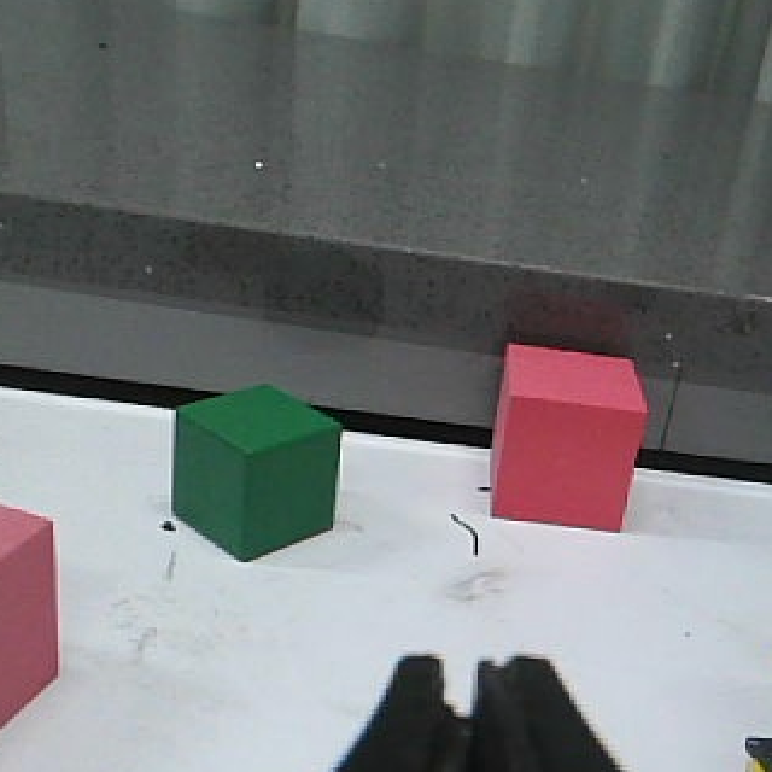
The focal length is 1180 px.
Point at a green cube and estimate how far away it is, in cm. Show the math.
Position in the image: (256, 454)
Endpoints: (255, 387), (255, 556)
Apparent size = 556 - 387 = 169 px
Actual size ≈ 7.0 cm
Distance = focal length · actual size / apparent size = 1180 · 7.0 / 169 = 48.9 cm
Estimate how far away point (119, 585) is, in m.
0.44
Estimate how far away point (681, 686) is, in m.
0.43
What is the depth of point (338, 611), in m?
0.44
